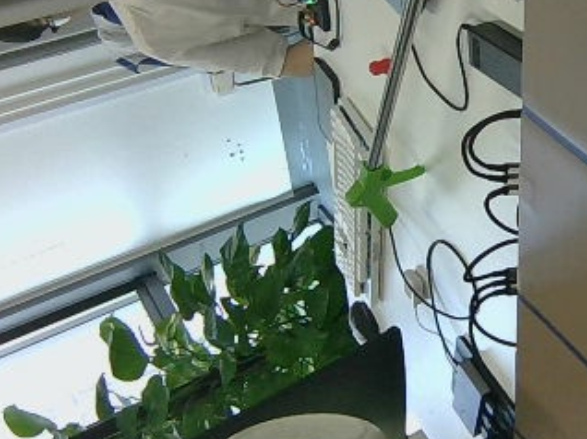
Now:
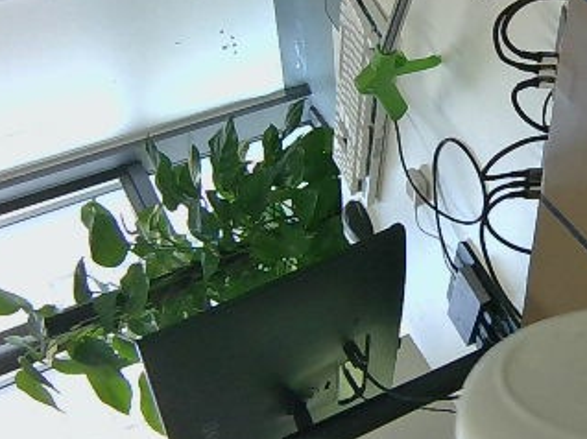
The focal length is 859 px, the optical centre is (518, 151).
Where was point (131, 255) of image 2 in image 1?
[151, 367]
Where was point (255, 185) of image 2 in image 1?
[268, 288]
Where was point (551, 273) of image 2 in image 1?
[535, 365]
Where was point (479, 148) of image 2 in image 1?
[465, 248]
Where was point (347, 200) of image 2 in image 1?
[353, 301]
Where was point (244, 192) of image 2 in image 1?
[257, 296]
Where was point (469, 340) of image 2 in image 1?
[475, 431]
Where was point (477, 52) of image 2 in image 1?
[455, 162]
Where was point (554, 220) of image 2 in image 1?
[532, 316]
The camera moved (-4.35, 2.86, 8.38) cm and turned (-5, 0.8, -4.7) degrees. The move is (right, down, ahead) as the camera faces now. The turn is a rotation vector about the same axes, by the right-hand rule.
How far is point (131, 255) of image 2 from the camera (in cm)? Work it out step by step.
Same point in image 1: (151, 367)
Lens distortion: small
Corrected for the turn = (151, 367) rotated by (5, -0.8, 4.7) degrees = (130, 259)
Parallax in y = 259 - 255 = 4 px, too small to triangulate
Depth by eye ≈ 292.2 cm
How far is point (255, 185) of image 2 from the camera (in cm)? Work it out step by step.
Same point in image 1: (268, 288)
Lens distortion: small
Corrected for the turn = (268, 288) rotated by (5, -0.8, 4.7) degrees = (250, 191)
Parallax in y = 191 - 185 = 6 px, too small to triangulate
Depth by eye ≈ 291.8 cm
